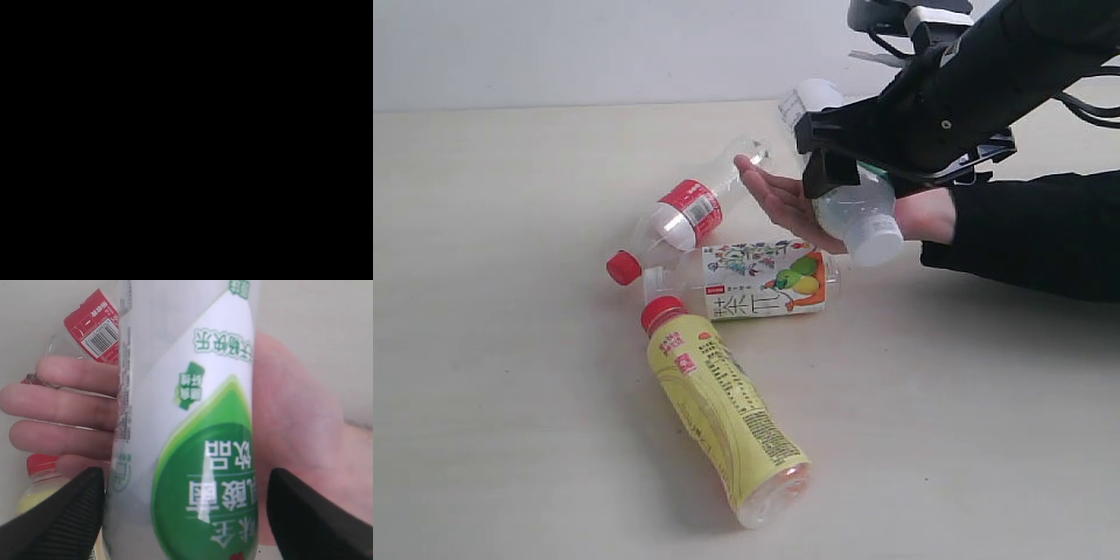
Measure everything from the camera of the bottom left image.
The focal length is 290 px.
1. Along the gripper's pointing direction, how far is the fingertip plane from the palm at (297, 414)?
25 millimeters
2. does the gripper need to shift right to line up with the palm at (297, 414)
yes
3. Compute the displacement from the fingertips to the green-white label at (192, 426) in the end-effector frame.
right 1 millimeter; up 36 millimeters; back 17 millimeters
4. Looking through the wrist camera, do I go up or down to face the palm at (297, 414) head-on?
up
